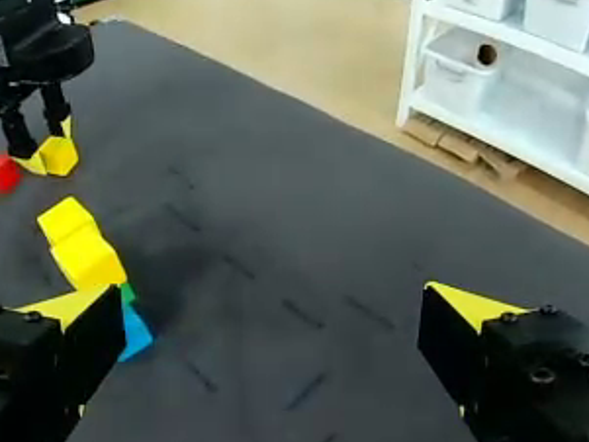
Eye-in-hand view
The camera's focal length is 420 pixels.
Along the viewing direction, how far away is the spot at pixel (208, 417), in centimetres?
Maybe 24.1 centimetres.
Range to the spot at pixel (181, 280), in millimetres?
Approximately 315 millimetres.
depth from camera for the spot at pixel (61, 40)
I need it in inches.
Its depth is about 11.0 inches.
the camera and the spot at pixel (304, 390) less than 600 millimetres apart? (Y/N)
Y
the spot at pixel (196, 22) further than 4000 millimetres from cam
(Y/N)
N
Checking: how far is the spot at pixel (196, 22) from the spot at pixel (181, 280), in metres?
Straight line: 2.776 metres.
